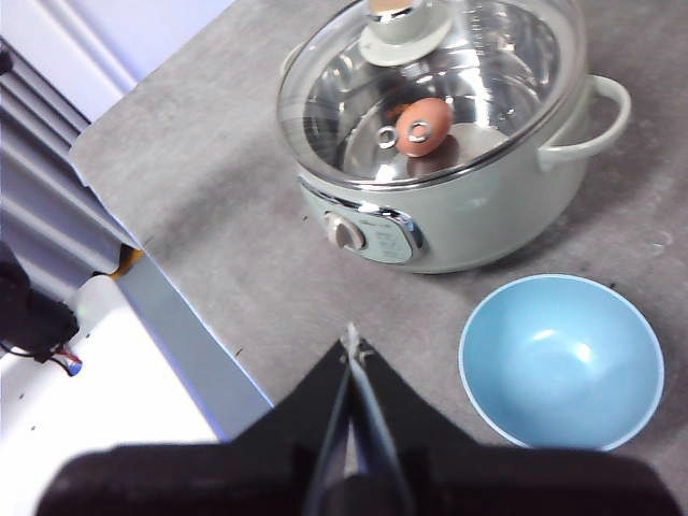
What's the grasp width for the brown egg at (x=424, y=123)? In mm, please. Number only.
42
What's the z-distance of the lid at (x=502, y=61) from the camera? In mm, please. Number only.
421
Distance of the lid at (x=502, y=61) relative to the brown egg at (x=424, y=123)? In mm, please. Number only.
89
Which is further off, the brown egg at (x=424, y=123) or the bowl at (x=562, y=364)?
brown egg
